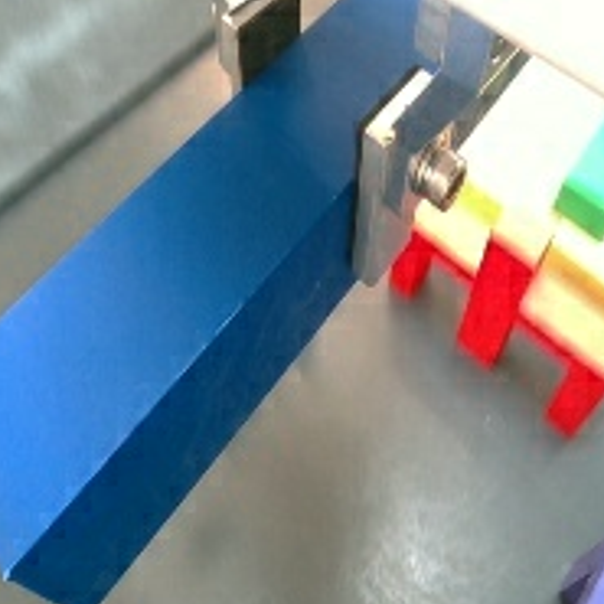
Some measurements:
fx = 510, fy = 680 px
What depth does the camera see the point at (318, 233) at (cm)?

11.6

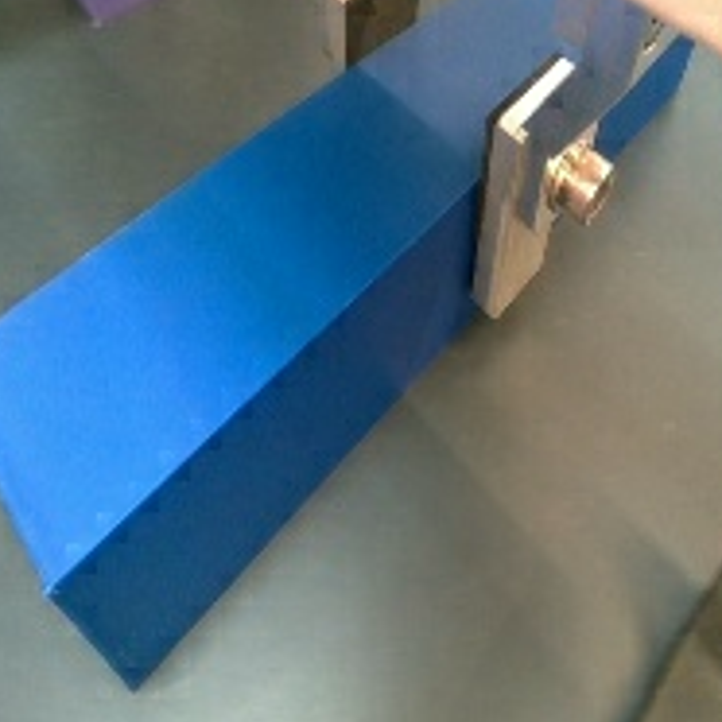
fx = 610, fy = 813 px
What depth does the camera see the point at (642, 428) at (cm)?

13.2

